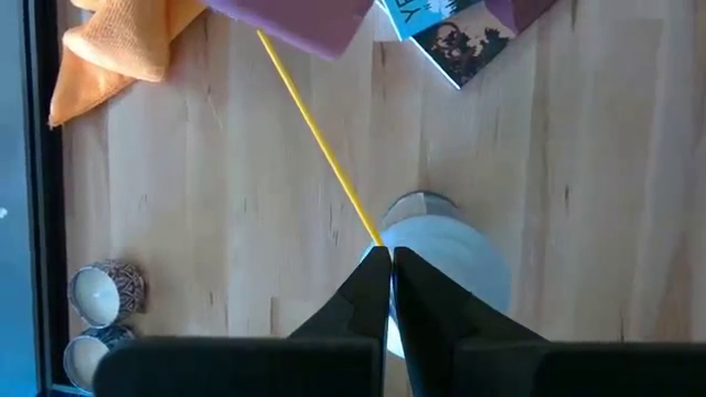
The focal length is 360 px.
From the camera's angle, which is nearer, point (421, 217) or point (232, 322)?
point (421, 217)

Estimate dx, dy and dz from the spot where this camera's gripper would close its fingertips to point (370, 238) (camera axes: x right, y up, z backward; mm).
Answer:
(3, -14, -208)

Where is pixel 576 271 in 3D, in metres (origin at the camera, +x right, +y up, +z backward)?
(0.181, -0.058, -0.291)

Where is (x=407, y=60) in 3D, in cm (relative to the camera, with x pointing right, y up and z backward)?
(4.3, 11.8, -29.8)

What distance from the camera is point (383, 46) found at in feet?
0.987

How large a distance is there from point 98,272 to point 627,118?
0.472 m

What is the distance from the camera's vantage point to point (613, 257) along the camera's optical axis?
28.5 cm

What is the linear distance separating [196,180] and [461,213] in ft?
0.809

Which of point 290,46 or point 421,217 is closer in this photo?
point 421,217

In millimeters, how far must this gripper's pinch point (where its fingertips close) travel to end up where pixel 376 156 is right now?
209

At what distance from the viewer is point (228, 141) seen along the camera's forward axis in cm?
33.2

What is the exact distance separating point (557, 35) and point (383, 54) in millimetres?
137

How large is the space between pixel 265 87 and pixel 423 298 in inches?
11.55

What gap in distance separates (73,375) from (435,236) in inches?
15.63

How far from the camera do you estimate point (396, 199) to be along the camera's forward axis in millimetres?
311

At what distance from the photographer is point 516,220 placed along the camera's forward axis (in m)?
0.295

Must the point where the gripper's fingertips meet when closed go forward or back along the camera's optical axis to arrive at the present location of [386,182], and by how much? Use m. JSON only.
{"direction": "forward", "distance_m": 0.201}

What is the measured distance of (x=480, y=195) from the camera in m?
0.298

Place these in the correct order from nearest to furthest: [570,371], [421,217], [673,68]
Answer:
[570,371], [421,217], [673,68]

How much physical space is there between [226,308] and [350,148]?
196mm

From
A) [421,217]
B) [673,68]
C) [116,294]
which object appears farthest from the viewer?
[116,294]

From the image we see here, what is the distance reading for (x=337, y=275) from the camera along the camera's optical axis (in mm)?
325

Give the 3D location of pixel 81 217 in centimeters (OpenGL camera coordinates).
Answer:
(-28.5, -1.7, -36.7)

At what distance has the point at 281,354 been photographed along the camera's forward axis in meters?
0.034

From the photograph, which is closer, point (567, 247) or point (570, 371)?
point (570, 371)

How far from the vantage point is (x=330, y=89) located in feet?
1.022

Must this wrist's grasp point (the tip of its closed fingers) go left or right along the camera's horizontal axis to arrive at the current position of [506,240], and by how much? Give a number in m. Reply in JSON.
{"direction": "right", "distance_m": 0.116}
